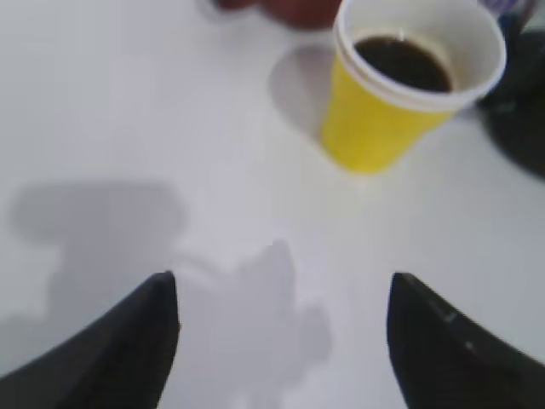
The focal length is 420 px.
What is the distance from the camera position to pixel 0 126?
21.5 cm

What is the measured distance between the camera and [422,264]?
211 mm

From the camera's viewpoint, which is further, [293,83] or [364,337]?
[293,83]

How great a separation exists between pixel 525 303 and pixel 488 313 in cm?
2.2

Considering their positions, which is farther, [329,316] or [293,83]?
[293,83]

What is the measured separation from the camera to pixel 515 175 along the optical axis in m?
0.244

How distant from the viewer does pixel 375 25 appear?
195 millimetres

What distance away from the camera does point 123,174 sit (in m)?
0.212

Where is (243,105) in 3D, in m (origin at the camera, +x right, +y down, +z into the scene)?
(-0.017, -0.049, 0.242)

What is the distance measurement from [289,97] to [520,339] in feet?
0.565

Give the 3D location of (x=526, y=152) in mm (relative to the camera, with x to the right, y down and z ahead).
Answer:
(141, -21, 235)

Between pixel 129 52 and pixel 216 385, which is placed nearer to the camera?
pixel 216 385

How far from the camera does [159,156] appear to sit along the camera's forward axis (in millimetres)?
219

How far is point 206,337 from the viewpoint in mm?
182

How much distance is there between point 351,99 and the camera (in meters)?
0.177

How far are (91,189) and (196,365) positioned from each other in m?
0.097

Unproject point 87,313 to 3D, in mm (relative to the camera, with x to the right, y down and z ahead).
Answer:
(-79, 52, 180)

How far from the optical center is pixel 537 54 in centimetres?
19.6

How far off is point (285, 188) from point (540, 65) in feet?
0.446

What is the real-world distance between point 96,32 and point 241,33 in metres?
0.087

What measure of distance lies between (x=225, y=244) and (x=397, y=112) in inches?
3.88
